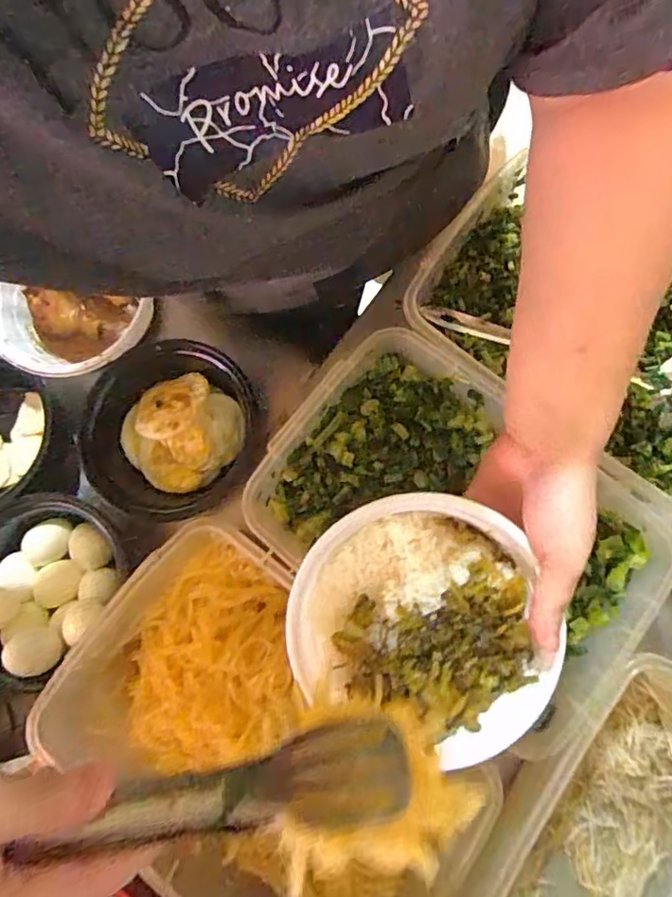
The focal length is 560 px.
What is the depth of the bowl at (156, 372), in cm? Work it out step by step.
Opposite edges: (79, 431), (266, 431)
Real size ≈ 19.3 cm
Size in pixels = 266 - 79 = 187 px
Depth = focal length · real size / size in pixels = 560 · 19.3 / 187 = 57.8 cm
